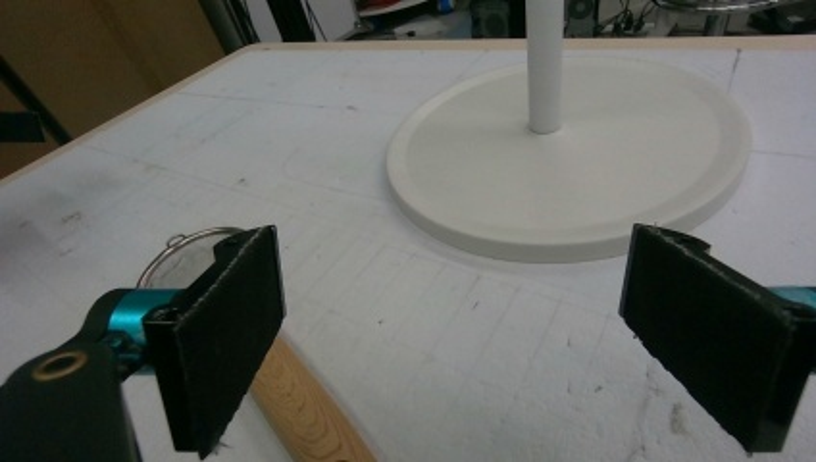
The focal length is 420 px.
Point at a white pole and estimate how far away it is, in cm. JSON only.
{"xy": [547, 91], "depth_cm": 24.0}
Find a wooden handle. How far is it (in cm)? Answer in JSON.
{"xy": [312, 428], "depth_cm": 15.4}
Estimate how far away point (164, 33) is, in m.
1.664
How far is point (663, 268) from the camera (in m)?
0.083
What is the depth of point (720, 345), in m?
0.069
